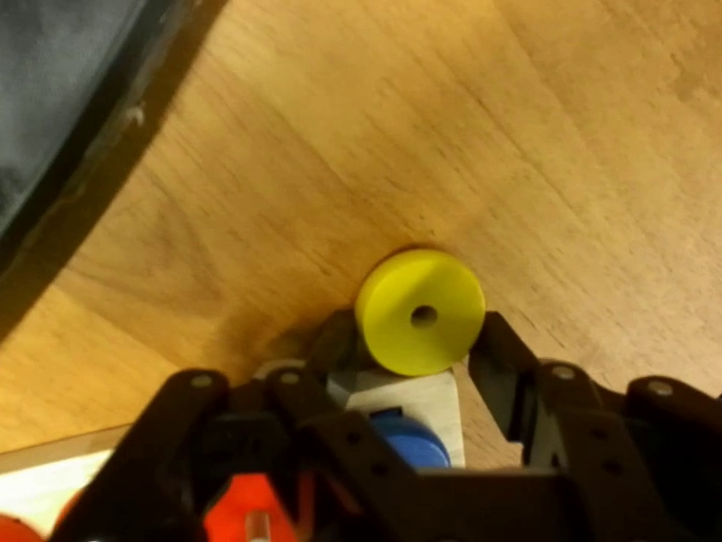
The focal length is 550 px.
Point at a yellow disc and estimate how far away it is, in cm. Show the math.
Position in the image: (419, 307)
Edge pixels: (362, 335), (480, 288)
Span in the image = sqrt((480 - 362)**2 + (335 - 288)**2) = 127 px
Physical span ~ 3.6 cm
Depth = focal length * physical span / span in the image = 550 * 3.6 / 127 = 15.6 cm
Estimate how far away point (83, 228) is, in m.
0.150
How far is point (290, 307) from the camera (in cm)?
16.5
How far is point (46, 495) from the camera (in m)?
0.162
